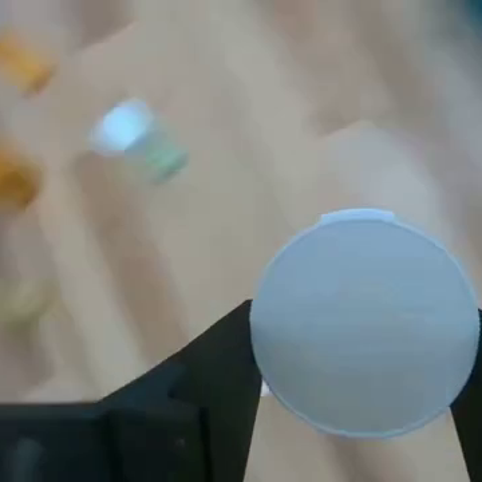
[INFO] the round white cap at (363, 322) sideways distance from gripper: right 1 millimeter
